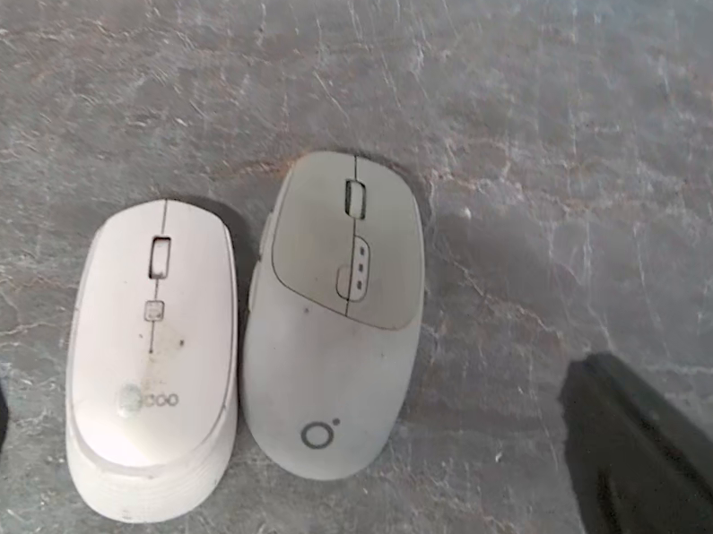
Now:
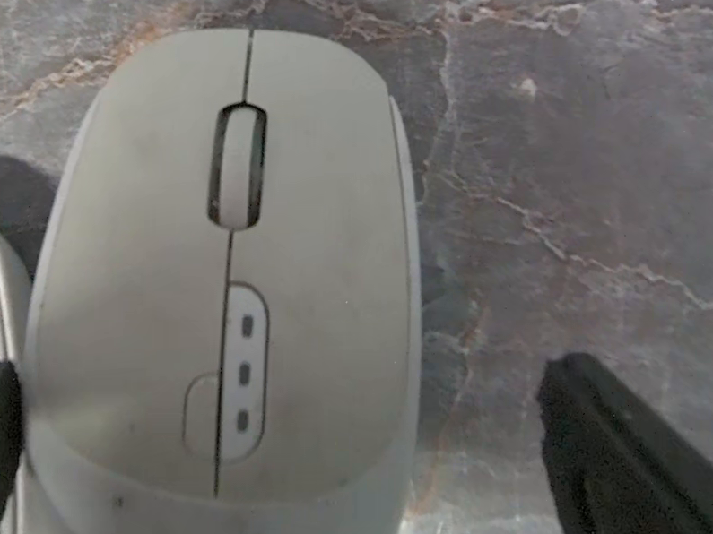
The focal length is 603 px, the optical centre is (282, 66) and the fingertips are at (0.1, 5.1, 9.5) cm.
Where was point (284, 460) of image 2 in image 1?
[374, 307]
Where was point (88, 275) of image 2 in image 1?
[295, 222]
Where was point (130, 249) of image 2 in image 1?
[313, 216]
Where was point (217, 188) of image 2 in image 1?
[348, 205]
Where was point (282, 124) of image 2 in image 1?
[372, 189]
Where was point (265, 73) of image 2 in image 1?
[362, 171]
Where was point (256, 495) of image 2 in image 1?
[361, 319]
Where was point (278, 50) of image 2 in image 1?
[367, 165]
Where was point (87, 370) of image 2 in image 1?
[295, 255]
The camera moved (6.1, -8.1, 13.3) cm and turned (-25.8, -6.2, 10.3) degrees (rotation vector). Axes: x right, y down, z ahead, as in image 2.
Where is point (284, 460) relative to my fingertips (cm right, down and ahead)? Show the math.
Same point in image 1: (374, 307)
Lens distortion: small
Without the rotation = (374, 307) rotated by (25.8, 6.2, -10.3) degrees = (451, 2)
Shift in y = 2 - 460 = -458 px
Pixels from centre = 2 - 66 = -64 px
Depth = (focal length × move down - pixels from centre × move ahead) / shift = (603 × (-8.1) - (-64) × 13.3) / (-458) = (-4884.3 - (-851.2)) / (-458) = -4033.1 / (-458) = 8.8 cm
Right of the camera ≈ 0.0 cm
Down from the camera ≈ 5.4 cm
Offset = (right, down, depth) - fingertips = (0.0, 5.4, 8.8) - (0.1, 5.1, 9.5) = (-0.1, 0.3, -0.7) cm
If I closed now, would that point be between the fingertips? yes
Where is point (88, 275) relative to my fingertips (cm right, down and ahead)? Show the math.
Same point in image 1: (295, 222)
Lens distortion: small
Without the rotation = (295, 222) rotated by (25.8, 6.2, -10.3) degrees = (364, -64)
Shift in y = -64 - 275 = -339 px
Pixels from centre = -64 - 66 = -130 px
Depth = (focal length × move down - pixels from centre × move ahead) / shift = (603 × (-8.1) - (-130) × 13.3) / (-339) = (-4884.3 - (-1729)) / (-339) = -3155.3 / (-339) = 9.3 cm
Right of the camera ≈ -3.0 cm
Down from the camera ≈ 3.0 cm
Offset = (right, down, depth) - fingertips = (-3.0, 3.0, 9.3) - (0.1, 5.1, 9.5) = (-3.1, -2.1, -0.2) cm
If I closed now, would that point be between the fingertips? no
